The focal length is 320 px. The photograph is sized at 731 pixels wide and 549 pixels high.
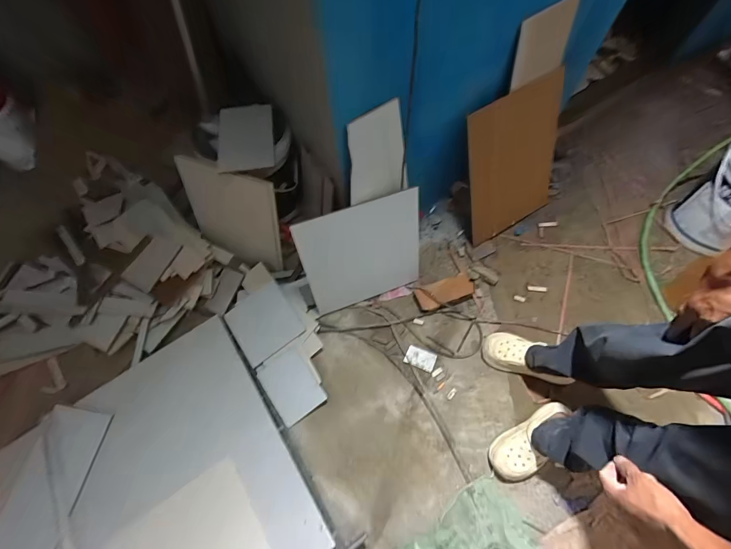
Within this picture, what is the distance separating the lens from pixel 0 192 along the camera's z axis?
128.6cm

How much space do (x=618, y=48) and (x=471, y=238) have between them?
1057 mm

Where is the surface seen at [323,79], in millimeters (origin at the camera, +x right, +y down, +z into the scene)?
(-86, -404, 656)

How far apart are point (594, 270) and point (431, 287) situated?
581 mm

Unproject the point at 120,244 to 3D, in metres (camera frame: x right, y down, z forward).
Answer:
(-0.857, -0.105, 1.105)

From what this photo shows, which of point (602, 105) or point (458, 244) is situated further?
point (602, 105)

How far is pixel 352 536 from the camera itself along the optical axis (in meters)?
0.84

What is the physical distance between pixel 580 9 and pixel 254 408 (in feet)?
4.67

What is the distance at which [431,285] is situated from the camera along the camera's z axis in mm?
1133

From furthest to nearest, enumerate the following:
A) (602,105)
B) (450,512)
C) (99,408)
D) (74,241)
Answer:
(602,105) → (74,241) → (99,408) → (450,512)

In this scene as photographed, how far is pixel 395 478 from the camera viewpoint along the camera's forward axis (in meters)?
0.90

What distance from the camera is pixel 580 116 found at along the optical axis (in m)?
1.29

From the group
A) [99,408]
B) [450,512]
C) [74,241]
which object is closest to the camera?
[450,512]

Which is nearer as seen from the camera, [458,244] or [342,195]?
[342,195]

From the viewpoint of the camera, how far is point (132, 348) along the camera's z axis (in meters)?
1.07

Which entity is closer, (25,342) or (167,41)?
(25,342)

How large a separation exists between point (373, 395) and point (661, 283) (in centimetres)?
104.7

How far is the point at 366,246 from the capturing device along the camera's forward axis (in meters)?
1.00

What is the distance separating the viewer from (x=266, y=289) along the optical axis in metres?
1.09

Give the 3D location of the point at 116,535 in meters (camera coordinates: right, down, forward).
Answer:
(-0.694, 0.728, 0.883)

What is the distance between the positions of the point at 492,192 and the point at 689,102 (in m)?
1.06

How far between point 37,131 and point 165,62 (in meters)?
0.59

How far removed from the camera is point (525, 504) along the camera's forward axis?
87.7 cm
